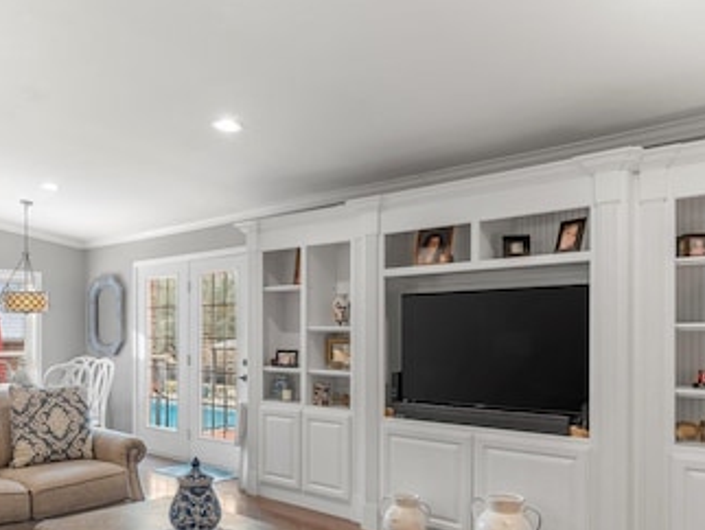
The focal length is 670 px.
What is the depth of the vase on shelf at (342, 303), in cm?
489.5
